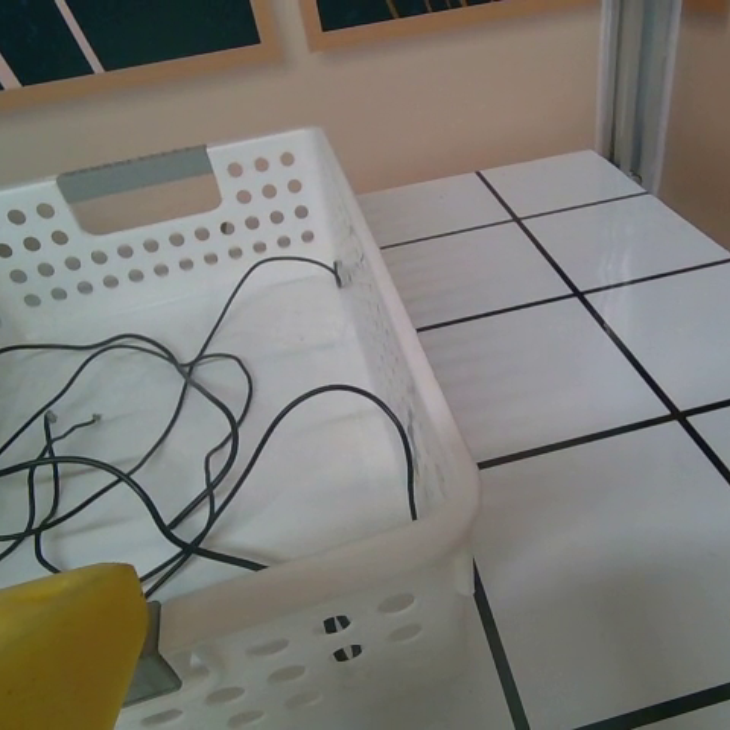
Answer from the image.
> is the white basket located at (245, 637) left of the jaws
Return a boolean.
True
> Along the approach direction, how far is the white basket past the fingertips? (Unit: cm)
Roughly 1 centimetre
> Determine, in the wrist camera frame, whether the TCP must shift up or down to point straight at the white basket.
Down
